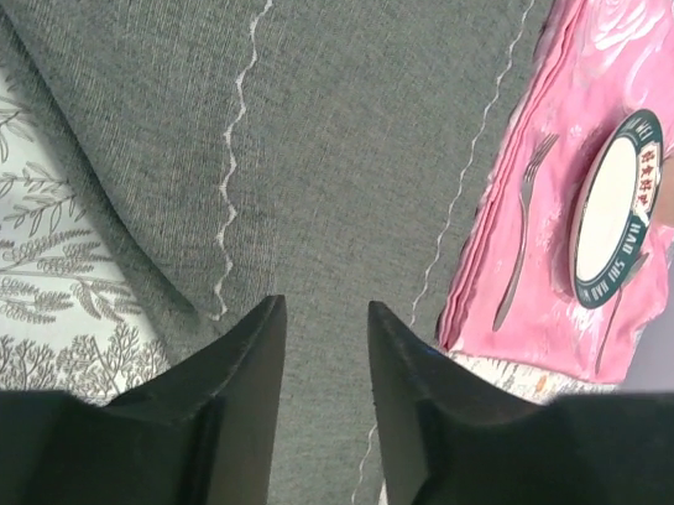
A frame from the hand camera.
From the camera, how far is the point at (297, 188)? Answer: 23.3 cm.
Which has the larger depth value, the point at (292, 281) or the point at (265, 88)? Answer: The point at (292, 281).
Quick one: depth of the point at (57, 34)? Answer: 15.0 cm.
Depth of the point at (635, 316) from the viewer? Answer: 65.4 cm.
